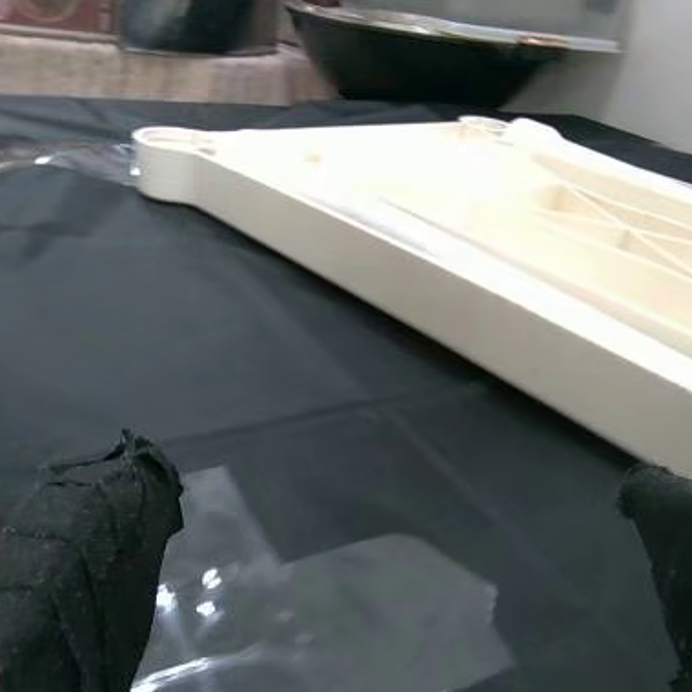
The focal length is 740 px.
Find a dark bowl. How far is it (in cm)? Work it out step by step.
Location: (419, 50)
Opposite edges: (304, 48), (536, 72)
Size in the image = √((536 - 304)² + (72 - 48)²) = 233 px
Real size ≈ 27.1 cm
Distance from the camera = focal length × real size / size in the image = 740 × 27.1 / 233 = 86.1 cm
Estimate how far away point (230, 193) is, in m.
0.42
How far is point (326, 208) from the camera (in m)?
0.38
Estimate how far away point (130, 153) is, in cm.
51.3
